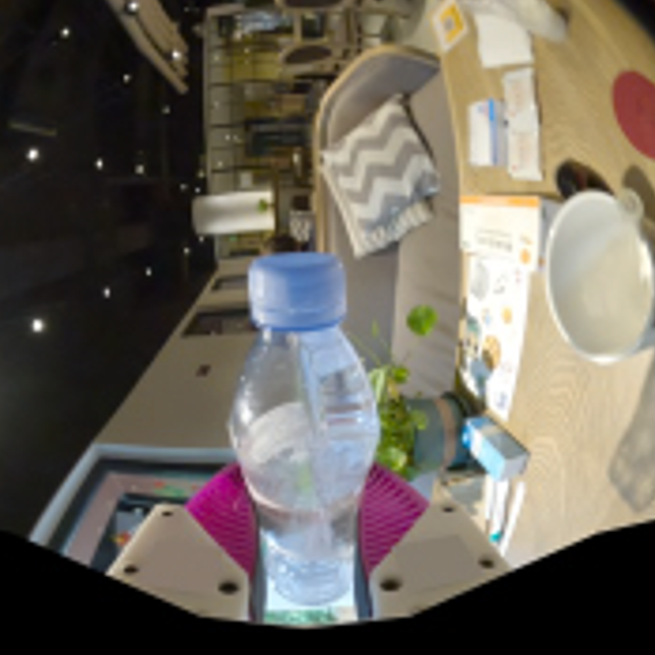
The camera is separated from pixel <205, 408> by 223 cm.
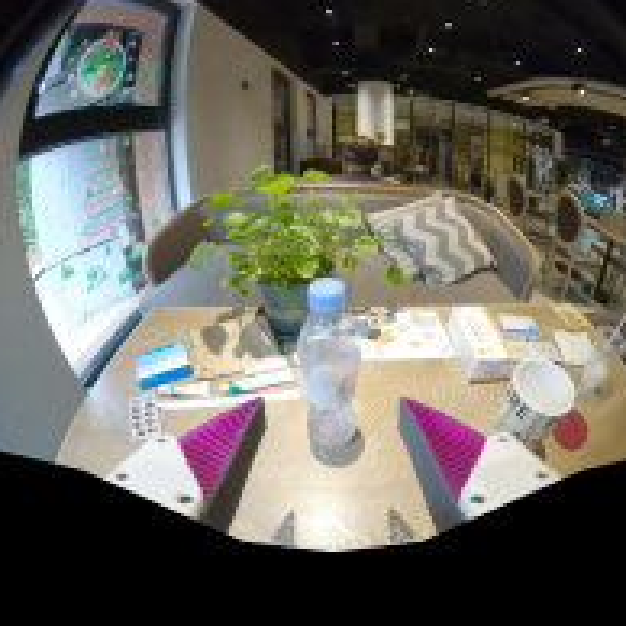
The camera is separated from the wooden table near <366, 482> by 28 cm.
